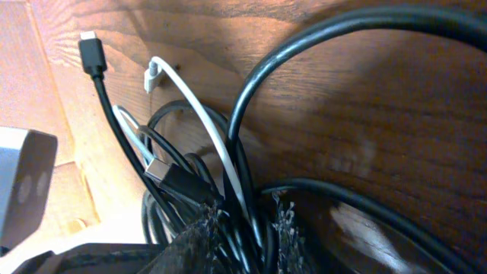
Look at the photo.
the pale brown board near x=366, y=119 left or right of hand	Right.
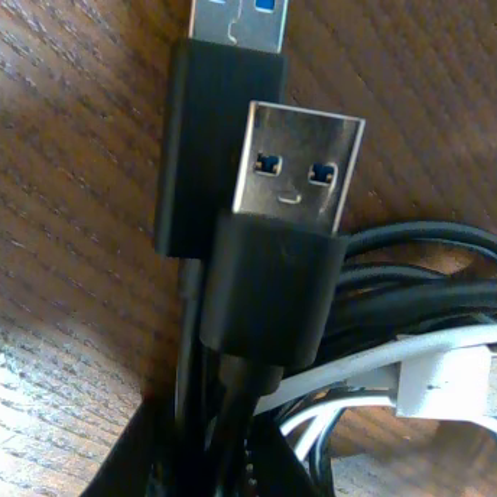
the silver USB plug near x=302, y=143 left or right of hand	Right.
